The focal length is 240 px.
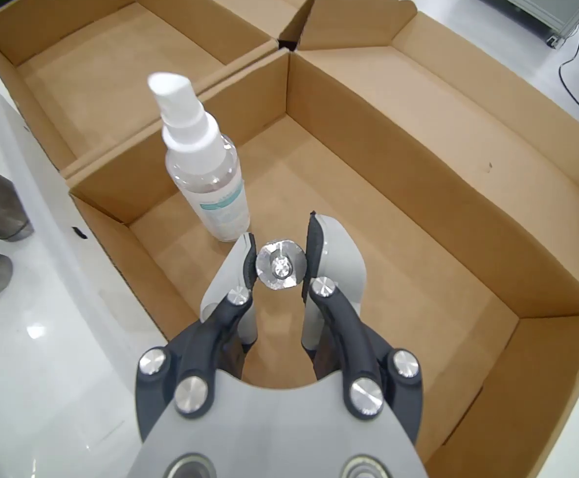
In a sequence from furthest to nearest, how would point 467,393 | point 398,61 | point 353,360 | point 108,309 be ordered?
point 398,61 > point 467,393 > point 108,309 > point 353,360

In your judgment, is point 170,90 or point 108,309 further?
point 108,309

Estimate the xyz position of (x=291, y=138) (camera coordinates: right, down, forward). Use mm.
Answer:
(0, -108, 246)

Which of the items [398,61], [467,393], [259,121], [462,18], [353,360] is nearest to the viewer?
[353,360]

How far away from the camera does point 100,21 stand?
302 mm

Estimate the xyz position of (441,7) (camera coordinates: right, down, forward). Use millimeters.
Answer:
(1051, -1596, 1411)

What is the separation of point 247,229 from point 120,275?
0.341ft

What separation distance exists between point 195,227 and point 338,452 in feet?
0.65

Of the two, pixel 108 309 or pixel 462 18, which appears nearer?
pixel 108 309

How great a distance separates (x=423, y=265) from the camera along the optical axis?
209mm

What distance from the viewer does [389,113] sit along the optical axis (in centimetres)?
18.0

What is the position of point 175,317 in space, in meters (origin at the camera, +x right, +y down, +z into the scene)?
(-0.075, 0.051, 0.152)

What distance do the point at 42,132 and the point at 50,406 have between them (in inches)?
9.05

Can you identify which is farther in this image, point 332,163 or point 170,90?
point 332,163

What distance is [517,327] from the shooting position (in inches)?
7.57

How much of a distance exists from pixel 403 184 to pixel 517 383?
17.3cm

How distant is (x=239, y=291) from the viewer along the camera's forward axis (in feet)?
0.29

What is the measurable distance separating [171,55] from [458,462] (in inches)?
19.22

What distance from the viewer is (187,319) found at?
0.17m

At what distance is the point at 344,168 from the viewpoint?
0.24 metres

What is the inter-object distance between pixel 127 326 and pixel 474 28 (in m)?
2.29

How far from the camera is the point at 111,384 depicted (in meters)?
0.17

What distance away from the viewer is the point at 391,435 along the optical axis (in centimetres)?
5.1
